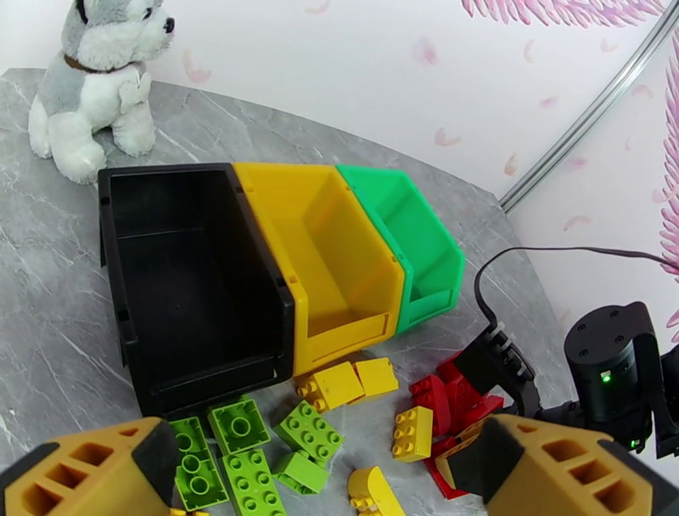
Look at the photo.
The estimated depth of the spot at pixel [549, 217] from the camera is 73.2 cm.
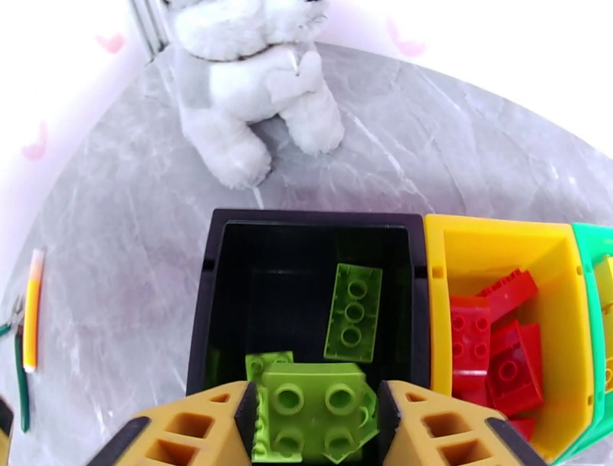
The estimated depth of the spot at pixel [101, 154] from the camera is 31.2 cm.
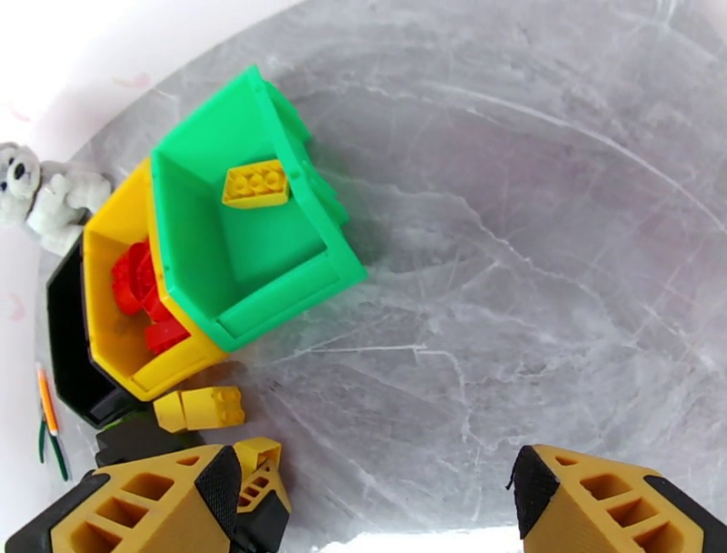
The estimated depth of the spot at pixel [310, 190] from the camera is 20.8 cm.
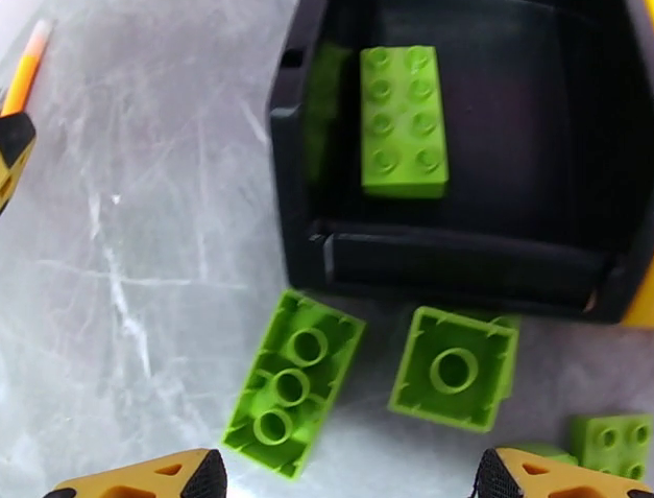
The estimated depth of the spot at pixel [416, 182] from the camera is 15.8 cm.
